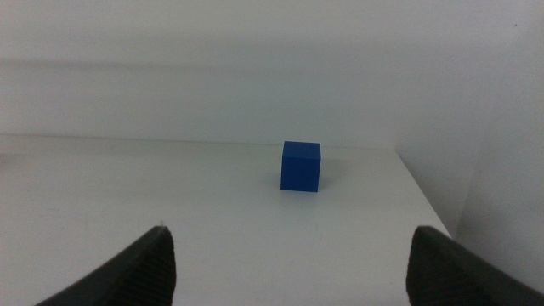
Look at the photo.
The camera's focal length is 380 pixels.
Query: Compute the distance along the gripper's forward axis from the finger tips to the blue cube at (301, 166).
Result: About 36.3 cm along the axis.
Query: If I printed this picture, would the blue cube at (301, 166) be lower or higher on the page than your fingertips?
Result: In the picture, the blue cube at (301, 166) appears higher than the fingertips.
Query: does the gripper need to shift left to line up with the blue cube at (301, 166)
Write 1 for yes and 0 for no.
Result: 0
